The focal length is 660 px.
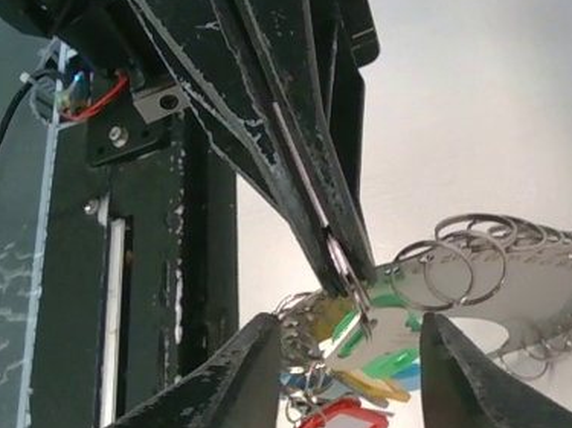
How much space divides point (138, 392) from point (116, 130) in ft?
0.609

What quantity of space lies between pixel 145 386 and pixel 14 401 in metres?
0.105

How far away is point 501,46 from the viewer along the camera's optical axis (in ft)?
1.202

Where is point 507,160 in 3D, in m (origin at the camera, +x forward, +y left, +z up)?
(0.339, -0.117, 0.028)

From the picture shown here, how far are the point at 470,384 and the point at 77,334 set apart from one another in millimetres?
382

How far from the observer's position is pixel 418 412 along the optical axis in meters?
0.312

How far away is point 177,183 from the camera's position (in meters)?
0.448

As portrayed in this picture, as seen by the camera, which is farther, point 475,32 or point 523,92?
point 475,32

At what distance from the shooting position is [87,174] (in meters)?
0.490

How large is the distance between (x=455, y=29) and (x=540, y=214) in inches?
5.14

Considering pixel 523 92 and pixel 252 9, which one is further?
pixel 523 92

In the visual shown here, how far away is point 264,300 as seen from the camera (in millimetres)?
382

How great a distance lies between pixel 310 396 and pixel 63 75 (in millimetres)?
426

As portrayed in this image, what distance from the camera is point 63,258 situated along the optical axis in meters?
0.471

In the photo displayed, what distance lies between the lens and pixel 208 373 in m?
0.107

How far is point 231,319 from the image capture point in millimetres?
396

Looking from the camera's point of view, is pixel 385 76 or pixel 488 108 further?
pixel 385 76

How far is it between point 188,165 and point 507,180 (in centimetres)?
21.7

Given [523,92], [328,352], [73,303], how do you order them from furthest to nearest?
[73,303]
[523,92]
[328,352]

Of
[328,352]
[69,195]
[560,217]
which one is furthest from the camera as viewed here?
[69,195]

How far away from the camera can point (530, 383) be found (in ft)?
0.957

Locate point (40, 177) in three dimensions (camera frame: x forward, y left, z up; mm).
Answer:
(518, 183, 26)

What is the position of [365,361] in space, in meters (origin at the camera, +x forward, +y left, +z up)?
(0.187, -0.023, -0.043)
